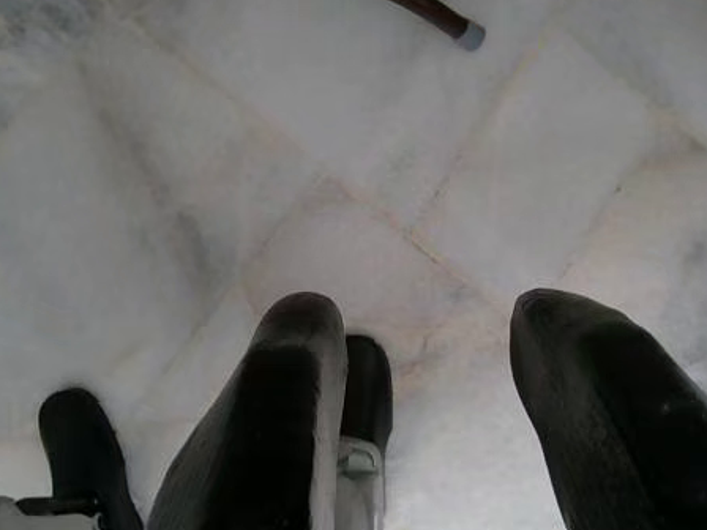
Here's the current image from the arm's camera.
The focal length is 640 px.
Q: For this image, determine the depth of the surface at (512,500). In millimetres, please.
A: I'd say 615 mm.
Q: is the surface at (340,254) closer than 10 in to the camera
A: no
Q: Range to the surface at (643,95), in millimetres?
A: Estimated at 625 mm.
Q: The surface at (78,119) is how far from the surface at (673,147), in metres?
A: I'd say 0.607 m.
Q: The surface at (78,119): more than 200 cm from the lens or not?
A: no
